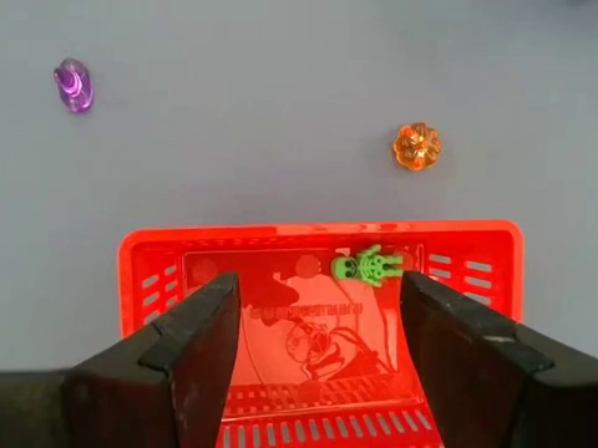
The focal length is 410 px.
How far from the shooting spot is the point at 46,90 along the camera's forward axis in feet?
0.602

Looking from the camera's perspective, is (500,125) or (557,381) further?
(500,125)

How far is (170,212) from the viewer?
0.195m

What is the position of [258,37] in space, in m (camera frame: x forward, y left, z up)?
(0.199, 0.020, 0.093)

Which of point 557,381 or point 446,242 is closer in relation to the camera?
point 557,381

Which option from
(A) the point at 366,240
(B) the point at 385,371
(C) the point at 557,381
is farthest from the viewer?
(B) the point at 385,371

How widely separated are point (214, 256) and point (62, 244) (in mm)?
72

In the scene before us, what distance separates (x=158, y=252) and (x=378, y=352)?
0.405ft

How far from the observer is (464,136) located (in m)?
0.220

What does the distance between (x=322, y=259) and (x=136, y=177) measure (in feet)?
0.326

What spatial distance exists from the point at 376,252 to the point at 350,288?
0.023 metres

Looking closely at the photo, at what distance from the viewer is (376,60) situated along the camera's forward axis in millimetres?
211

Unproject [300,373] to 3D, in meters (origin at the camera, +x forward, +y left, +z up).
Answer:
(0.205, -0.001, -0.076)

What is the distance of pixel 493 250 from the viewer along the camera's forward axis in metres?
0.170

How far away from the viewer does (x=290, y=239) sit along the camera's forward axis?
165mm

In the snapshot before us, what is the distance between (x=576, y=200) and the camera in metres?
0.233

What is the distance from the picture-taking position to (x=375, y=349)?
211 mm

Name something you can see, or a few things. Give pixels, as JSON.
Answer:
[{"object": "red tray", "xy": [318, 249]}]
